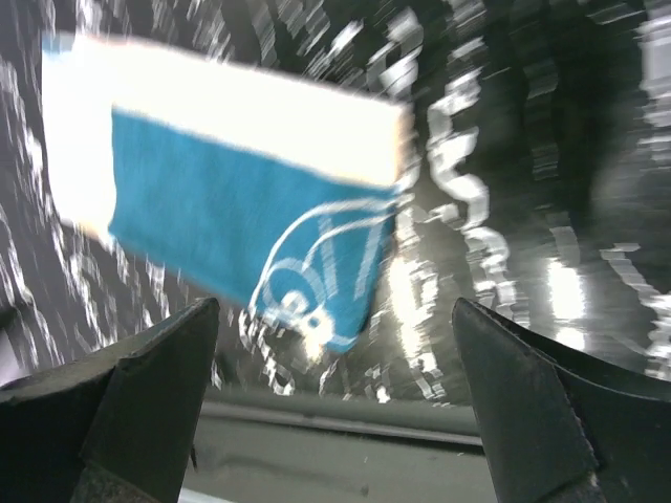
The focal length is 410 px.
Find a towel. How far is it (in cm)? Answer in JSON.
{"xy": [250, 178], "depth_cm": 32.5}
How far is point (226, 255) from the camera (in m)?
0.357
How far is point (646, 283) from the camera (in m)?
0.247
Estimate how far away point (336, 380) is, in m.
0.373
